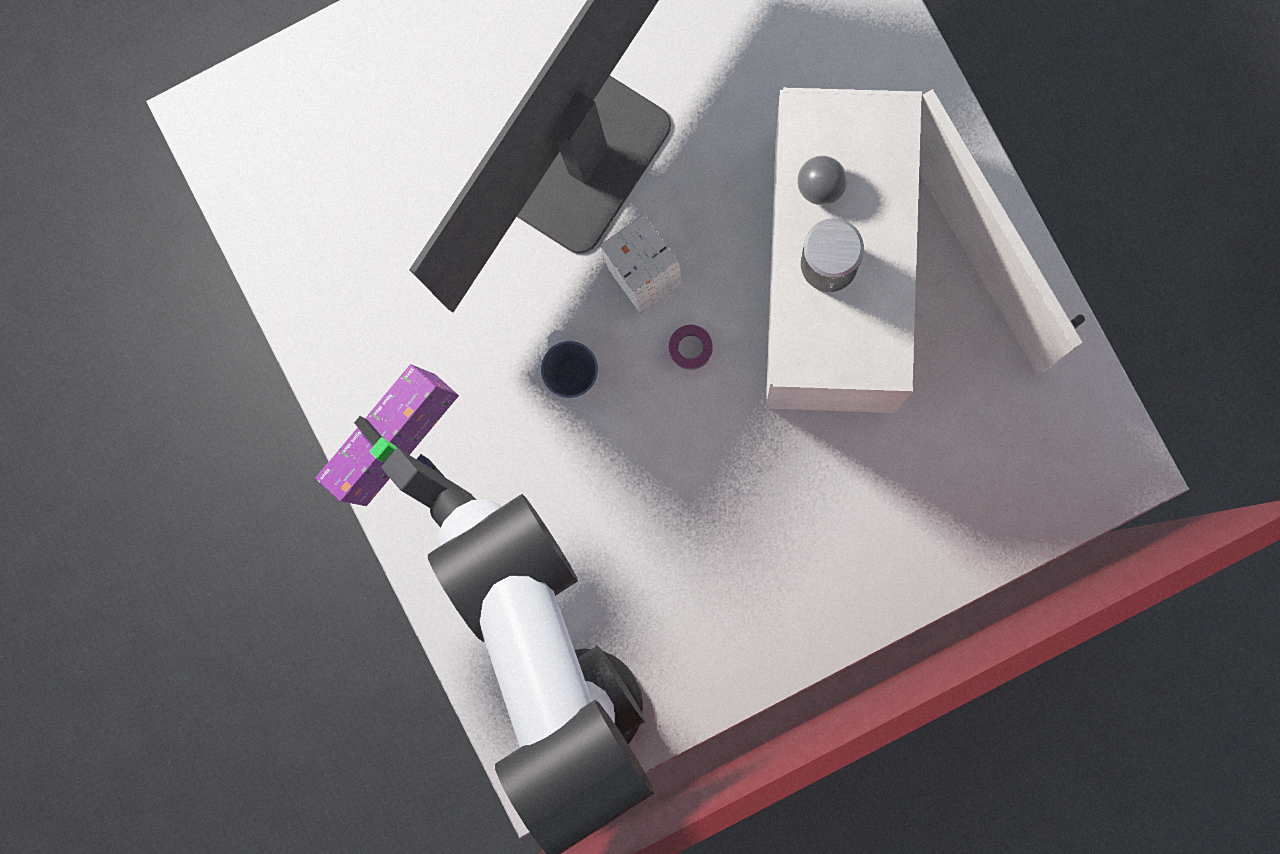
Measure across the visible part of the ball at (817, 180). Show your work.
True span ≈ 5.5 cm
Endpoints: (797, 180), (846, 180)
Span in pixels = 846 - 797 = 49 px
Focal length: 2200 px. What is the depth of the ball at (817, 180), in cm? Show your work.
Distance from the camera = focal length × true span / span in pixels = 2200 × 5.5 / 49 = 246.9 cm
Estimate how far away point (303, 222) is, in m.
2.862
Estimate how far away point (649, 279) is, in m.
2.634
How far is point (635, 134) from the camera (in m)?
2.843
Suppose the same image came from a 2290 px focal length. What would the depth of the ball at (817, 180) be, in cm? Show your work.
Distance from the camera = focal length × true span / span in pixels = 2290 × 5.5 / 49 = 257.0 cm
